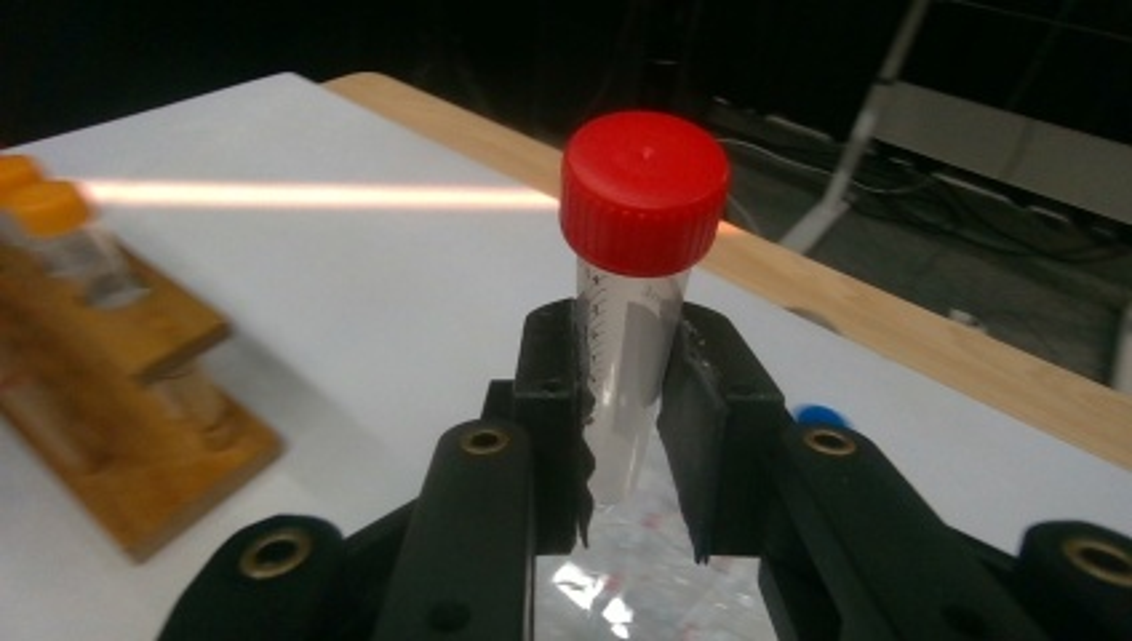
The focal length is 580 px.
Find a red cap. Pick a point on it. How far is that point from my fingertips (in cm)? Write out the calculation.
Where the fingertips would meet: pixel (610, 353), depth ≈ 11.2 cm
Red cap: pixel (647, 172), depth ≈ 5.8 cm
Forward = object depth − fingertip depth = 5.8 − 11.2 = -5.4 cm
Right of the fingertips ≈ -0.1 cm
Down from the fingertips ≈ -2.1 cm
Total distance = √(forward² + right² + down²) = √((-5.4)² + (-0.1)² + (-2.1)²) = 5.8 cm
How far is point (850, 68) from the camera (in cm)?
186.4
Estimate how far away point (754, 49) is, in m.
1.970
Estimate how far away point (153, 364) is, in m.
0.195
